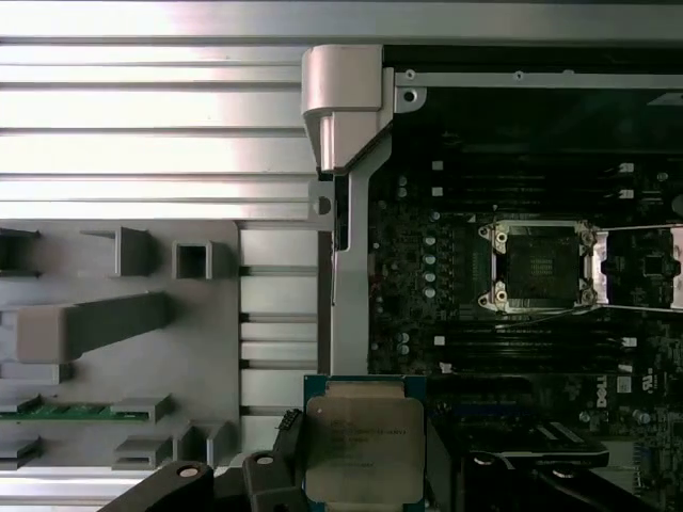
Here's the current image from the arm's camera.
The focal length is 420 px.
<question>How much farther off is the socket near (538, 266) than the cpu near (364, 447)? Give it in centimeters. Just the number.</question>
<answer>18.6</answer>
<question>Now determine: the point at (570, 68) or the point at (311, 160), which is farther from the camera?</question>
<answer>point at (311, 160)</answer>
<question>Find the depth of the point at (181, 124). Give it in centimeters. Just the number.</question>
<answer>36.2</answer>
